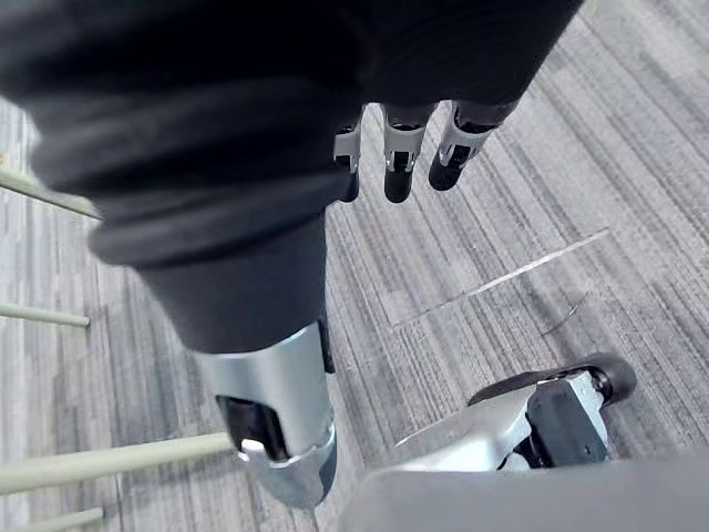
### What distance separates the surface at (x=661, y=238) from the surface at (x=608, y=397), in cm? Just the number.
21.8

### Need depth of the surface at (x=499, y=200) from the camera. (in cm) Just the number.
51.1

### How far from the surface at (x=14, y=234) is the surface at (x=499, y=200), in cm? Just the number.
134.8

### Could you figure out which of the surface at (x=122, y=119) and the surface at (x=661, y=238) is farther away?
surface at (x=661, y=238)

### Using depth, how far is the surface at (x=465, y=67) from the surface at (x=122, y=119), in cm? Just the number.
6.2

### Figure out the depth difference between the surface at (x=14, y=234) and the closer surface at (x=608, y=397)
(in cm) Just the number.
64.2

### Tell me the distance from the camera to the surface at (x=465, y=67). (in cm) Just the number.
6.8

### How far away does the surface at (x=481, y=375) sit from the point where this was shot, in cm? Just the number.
45.6

